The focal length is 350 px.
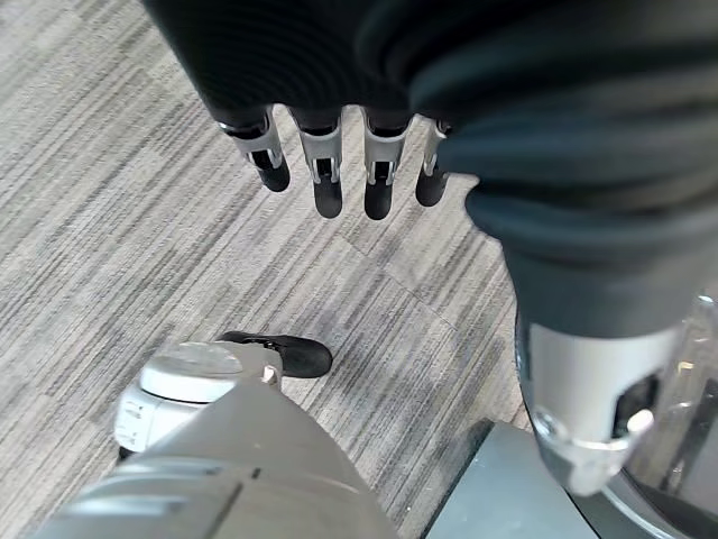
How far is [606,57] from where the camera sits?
0.031 m

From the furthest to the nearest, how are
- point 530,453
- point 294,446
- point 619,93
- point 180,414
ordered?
1. point 530,453
2. point 180,414
3. point 294,446
4. point 619,93

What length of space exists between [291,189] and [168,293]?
25.1 centimetres

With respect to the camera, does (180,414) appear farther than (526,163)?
Yes

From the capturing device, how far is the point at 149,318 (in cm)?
53.3

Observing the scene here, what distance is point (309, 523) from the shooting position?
3.96 inches

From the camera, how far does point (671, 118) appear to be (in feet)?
0.102

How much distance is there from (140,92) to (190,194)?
0.186 metres

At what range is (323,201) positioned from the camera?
0.190 metres

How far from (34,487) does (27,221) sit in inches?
15.84

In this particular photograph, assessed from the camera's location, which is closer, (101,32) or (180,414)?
(180,414)

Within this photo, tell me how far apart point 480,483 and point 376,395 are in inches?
7.78

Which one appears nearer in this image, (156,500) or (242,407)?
(156,500)

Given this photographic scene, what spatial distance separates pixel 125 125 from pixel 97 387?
1.349ft

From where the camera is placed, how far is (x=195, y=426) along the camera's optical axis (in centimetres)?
15.4

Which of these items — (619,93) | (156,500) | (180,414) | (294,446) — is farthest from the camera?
(180,414)

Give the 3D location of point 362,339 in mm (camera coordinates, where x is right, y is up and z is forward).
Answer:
(-6, -82, 561)

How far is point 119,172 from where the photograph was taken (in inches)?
21.40

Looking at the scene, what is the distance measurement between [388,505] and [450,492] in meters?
0.104

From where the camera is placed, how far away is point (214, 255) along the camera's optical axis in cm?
54.5

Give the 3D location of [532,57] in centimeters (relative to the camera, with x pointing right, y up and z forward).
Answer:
(1.8, 2.5, 3.7)

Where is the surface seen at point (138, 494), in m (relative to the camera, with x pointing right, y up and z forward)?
(-0.064, -0.058, 0.097)

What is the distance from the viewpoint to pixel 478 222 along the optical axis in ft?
0.181
